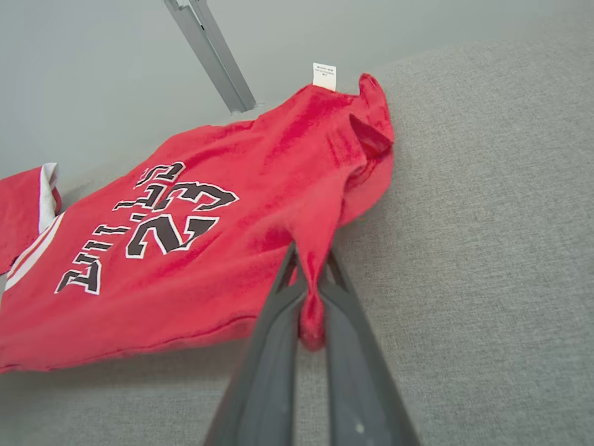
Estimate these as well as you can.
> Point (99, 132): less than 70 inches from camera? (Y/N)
Y.
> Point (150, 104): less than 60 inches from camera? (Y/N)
Y.
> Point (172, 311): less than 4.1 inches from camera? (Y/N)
N.
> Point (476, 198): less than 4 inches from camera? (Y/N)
N.
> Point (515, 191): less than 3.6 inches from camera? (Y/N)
N.
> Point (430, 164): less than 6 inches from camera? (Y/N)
N.
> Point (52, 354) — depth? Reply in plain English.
Around 8.2 inches.
